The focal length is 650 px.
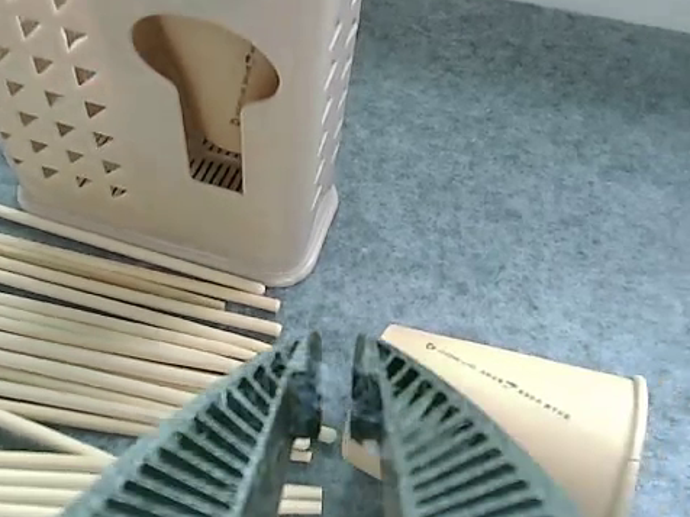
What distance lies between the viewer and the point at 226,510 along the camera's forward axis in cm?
8.6

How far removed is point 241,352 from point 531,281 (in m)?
0.14

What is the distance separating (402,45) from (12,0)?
25.8 centimetres

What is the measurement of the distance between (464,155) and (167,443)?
28.9 centimetres

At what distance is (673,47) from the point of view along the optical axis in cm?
44.2

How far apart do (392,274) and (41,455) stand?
157 millimetres

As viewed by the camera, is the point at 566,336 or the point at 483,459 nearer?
the point at 483,459

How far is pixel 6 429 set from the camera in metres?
0.24

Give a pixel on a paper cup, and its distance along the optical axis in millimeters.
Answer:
[534, 406], 202 millimeters

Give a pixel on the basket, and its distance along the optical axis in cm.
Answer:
(293, 109), 21.0 cm

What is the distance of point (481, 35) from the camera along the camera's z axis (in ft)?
1.40

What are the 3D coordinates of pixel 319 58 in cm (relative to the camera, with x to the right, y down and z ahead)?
(-0.8, -6.1, 19.7)

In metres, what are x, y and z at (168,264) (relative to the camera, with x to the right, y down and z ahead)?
(-0.077, 0.002, 0.290)

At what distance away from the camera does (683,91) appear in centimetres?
41.3

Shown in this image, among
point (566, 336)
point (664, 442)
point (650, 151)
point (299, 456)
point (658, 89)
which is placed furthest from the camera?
point (658, 89)

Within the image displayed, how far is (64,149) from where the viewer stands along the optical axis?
0.846 ft

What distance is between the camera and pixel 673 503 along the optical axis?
0.26 meters

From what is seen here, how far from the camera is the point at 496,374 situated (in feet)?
0.69

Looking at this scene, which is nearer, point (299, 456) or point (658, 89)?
point (299, 456)
